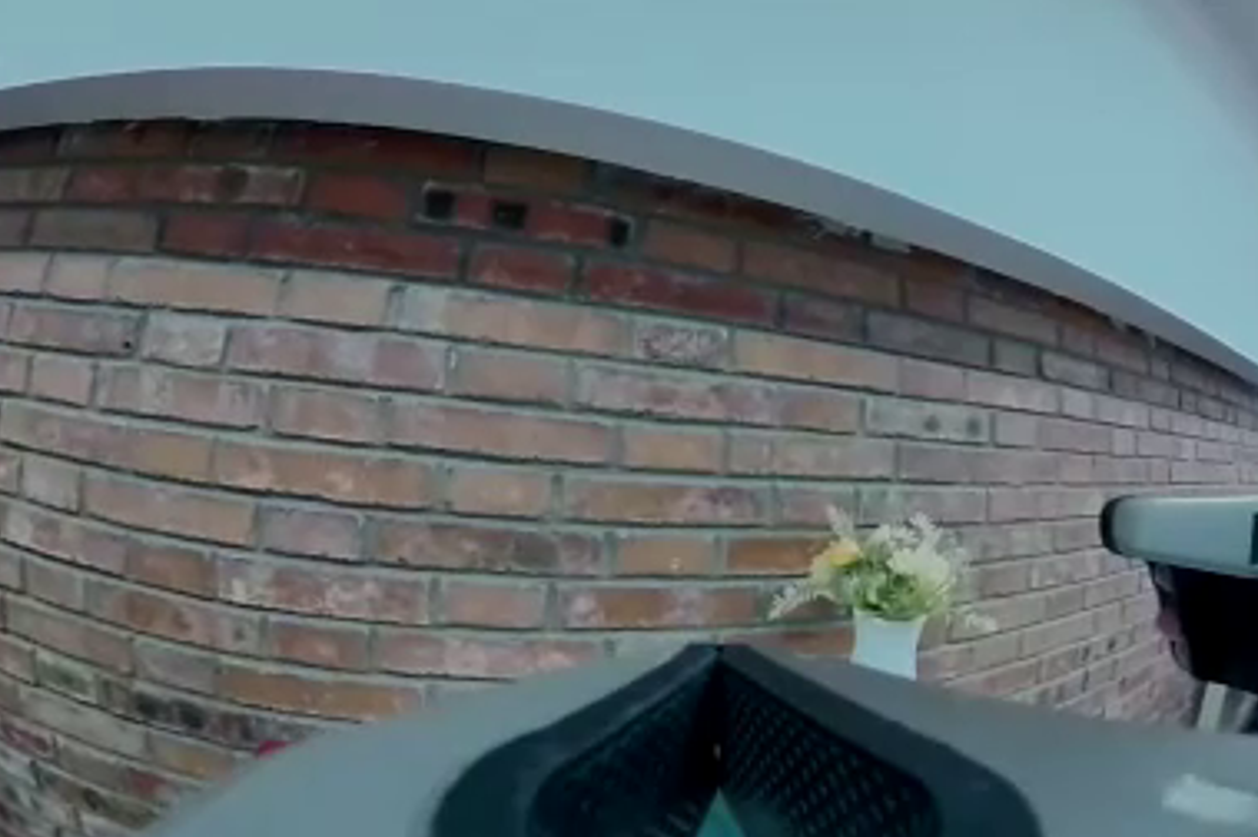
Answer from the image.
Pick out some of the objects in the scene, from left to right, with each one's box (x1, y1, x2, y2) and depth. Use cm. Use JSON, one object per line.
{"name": "yellow white flower bouquet", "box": [770, 508, 983, 628], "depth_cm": 47.1}
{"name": "white vase", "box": [850, 611, 923, 678], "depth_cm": 47.7}

